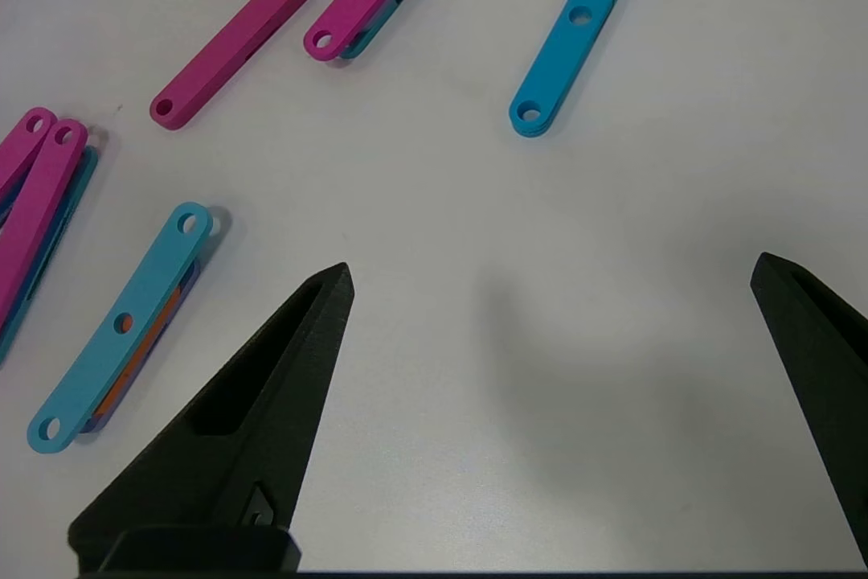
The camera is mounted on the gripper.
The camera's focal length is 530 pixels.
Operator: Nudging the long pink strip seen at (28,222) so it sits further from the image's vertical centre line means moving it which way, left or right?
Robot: left
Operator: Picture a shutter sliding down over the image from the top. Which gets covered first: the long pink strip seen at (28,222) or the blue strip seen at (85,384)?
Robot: the long pink strip
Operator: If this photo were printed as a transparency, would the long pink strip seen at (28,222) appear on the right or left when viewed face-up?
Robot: left
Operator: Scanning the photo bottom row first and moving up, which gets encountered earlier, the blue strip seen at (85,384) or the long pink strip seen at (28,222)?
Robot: the blue strip
